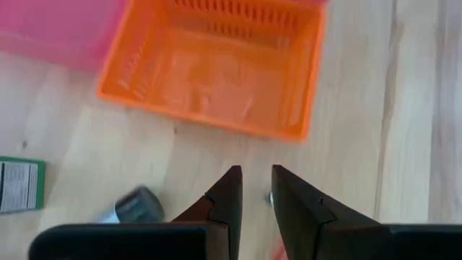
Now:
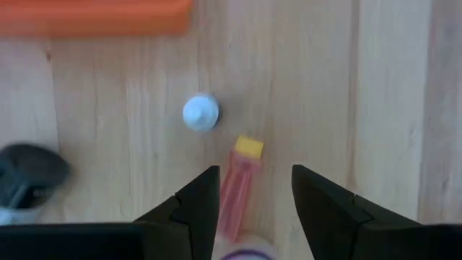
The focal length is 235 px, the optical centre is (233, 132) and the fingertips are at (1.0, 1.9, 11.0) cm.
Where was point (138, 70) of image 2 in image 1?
[234, 155]
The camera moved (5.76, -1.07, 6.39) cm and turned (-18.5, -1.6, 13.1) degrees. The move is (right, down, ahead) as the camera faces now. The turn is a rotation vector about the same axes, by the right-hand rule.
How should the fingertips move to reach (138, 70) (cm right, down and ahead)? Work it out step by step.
Match in image 1: (234, 155)
Lens distortion: small
With the camera's turn undone = (234, 155) rotated by (18.5, 1.6, -13.1) degrees = (237, 77)
Parallax in x = 237 - 138 = 99 px
Pixels from centre = 237 - 233 = 4 px
Depth = (focal length × move right - pixels from centre × move ahead) / parallax = (235 × 5.76 - 4 × 6.39) / 99 = (1353.6 - 25.56) / 99 = 1328.04 / 99 = 13.4 cm
Right of the camera = (x - centre x) × depth / focal length = (138 - 233) × 13.4 / 235 = -5.4 cm
Down from the camera = (y - centre y) × depth / focal length = (70 - 132) × 13.4 / 235 = -3.5 cm
Offset = (right, down, depth) - fingertips = (-5.4, -3.5, 13.4) - (1.0, 1.9, 11.0) = (-6.4, -5.4, 2.4) cm
If I closed now, would that point be between the fingertips? no
